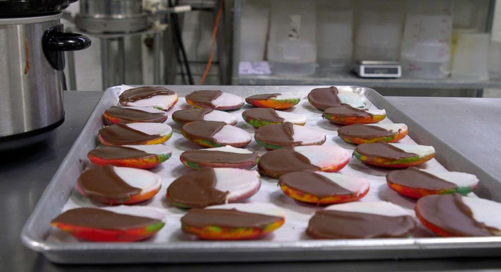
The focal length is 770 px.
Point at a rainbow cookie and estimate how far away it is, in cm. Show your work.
Location: (111, 223)
Edges: (50, 223), (164, 223)
Size in pixels = 164 - 50 = 114 px
Physical size ≈ 9.3 cm
Distance from the camera = focal length · physical size / size in pixels = 770 · 9.3 / 114 = 62.8 cm
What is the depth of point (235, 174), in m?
0.703
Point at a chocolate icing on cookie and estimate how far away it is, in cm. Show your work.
Location: (103, 219)
Edges: (54, 218), (158, 222)
Size in pixels = √((158 - 54)² + (222 - 218)²) = 104 px
Physical size ≈ 8.5 cm
Distance from the camera = focal length · physical size / size in pixels = 770 · 8.5 / 104 = 62.9 cm
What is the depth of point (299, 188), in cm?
68.1
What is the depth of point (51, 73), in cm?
74.2
